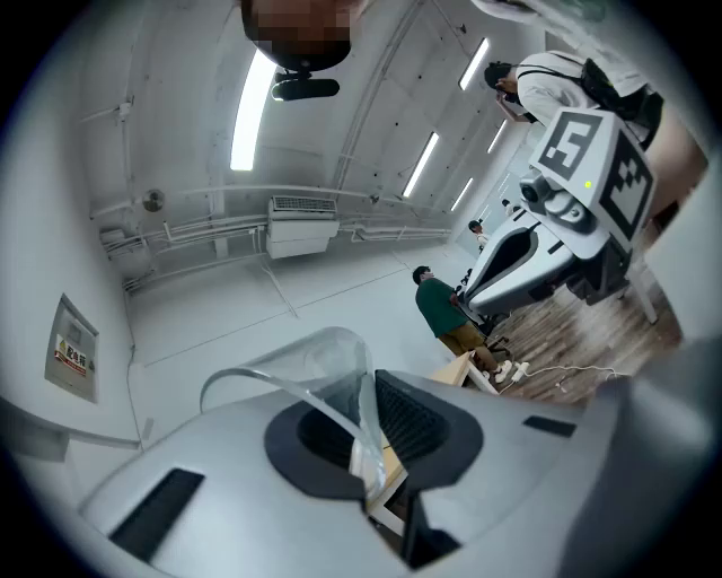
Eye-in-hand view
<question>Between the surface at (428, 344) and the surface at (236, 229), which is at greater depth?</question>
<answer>the surface at (428, 344)</answer>
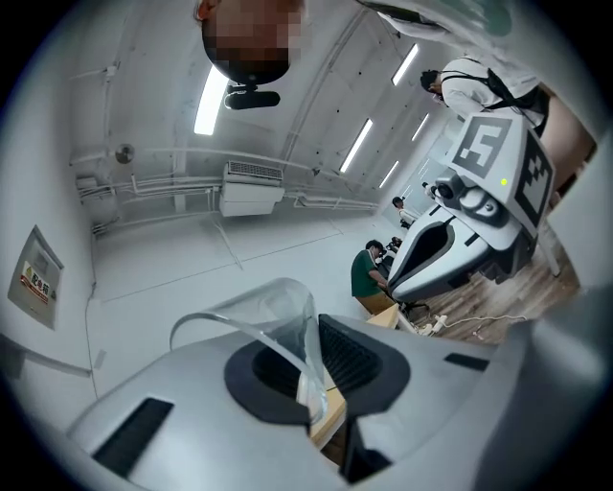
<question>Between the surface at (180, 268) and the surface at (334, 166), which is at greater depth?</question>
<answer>the surface at (334, 166)</answer>
